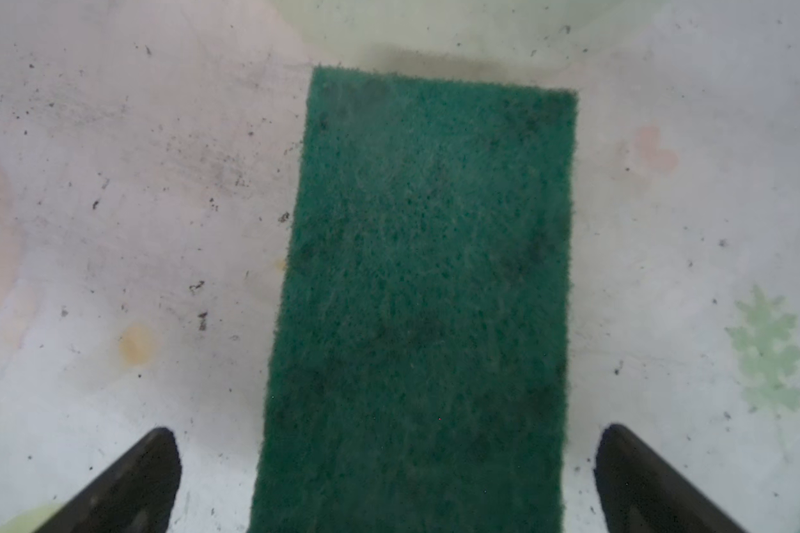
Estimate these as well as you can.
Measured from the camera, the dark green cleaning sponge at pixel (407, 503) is 4 inches away.
